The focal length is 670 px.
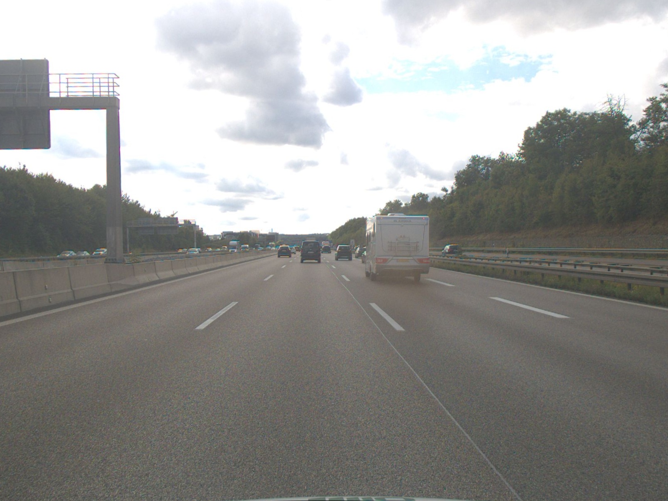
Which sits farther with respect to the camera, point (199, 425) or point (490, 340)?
point (490, 340)

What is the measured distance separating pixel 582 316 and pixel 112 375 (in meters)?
10.6

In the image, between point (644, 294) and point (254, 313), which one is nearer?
point (254, 313)

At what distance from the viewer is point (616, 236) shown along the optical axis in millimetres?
61458

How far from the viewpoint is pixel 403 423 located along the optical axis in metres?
5.85

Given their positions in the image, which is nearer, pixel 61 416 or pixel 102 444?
pixel 102 444

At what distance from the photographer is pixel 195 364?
862 cm

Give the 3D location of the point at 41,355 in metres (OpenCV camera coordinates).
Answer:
(-4.01, 1.37, 9.19)

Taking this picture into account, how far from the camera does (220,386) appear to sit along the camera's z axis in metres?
7.24

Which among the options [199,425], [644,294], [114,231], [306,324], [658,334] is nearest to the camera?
[199,425]

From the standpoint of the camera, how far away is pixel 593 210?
7220 cm

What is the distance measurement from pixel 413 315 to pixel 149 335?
592cm

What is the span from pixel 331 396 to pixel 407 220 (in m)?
20.9

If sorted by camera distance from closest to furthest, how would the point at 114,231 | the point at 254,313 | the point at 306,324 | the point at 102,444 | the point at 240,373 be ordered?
the point at 102,444 < the point at 240,373 < the point at 306,324 < the point at 254,313 < the point at 114,231

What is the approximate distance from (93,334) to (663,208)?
55956 millimetres

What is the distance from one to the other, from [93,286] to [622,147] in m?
73.2

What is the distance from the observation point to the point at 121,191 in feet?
103

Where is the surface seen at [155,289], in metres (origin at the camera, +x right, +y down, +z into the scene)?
(-6.04, 1.28, 22.75)

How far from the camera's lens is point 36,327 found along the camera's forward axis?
12.3 m

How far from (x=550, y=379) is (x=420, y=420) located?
2.55 m

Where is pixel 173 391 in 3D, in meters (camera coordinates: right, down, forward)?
(-1.70, 1.42, 7.12)

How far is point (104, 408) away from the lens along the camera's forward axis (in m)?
6.25

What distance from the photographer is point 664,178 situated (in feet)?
188
